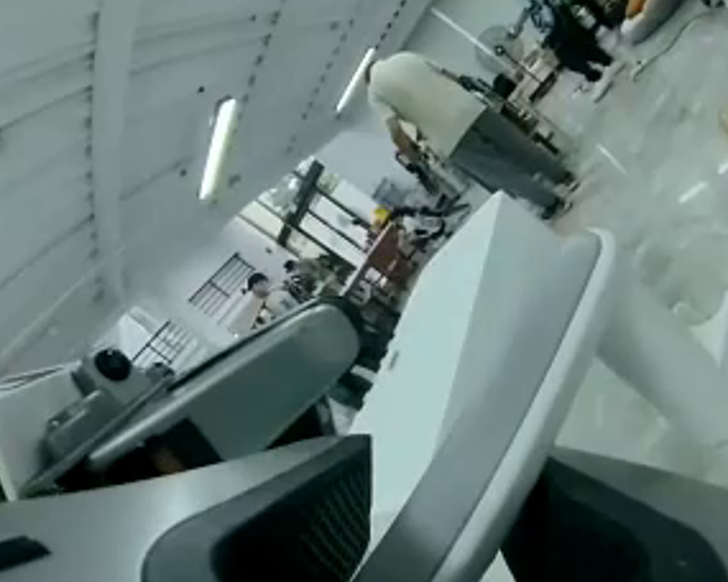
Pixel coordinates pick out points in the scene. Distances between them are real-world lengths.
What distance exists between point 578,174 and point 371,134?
3.224 metres

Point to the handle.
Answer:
[471, 422]

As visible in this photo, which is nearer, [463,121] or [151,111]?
[463,121]

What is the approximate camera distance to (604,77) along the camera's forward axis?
2914mm

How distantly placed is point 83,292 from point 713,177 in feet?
15.453

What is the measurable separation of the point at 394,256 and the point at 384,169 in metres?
1.224

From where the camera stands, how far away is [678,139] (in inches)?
55.86

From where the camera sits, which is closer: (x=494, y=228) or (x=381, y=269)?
(x=494, y=228)

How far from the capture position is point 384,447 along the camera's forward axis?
3.660 ft

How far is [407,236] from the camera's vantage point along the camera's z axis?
5.232 metres

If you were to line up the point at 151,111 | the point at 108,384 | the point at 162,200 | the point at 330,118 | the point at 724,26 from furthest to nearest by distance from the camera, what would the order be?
the point at 330,118 → the point at 162,200 → the point at 151,111 → the point at 724,26 → the point at 108,384

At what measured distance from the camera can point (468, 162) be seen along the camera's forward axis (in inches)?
87.23

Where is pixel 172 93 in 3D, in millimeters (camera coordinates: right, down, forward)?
(-1560, -1510, 2752)

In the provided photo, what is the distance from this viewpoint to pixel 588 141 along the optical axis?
2.460 m

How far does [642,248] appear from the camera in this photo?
1.327m

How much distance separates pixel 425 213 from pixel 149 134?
341.1cm

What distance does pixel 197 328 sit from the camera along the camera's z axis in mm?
4186

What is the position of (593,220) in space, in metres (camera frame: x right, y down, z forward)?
(1.218, -0.364, 1.804)
